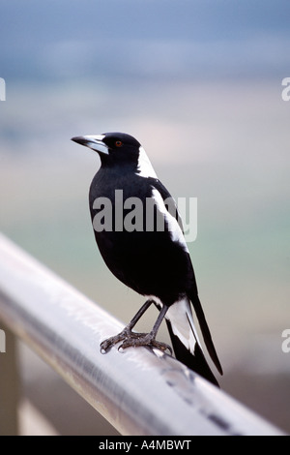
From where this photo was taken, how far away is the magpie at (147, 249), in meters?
1.39 m

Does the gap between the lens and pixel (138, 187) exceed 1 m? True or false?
True

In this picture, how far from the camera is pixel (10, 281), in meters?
1.31 m

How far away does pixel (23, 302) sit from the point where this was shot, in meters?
1.24 m

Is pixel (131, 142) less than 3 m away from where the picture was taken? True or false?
True

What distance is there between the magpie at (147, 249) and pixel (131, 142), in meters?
0.14 m

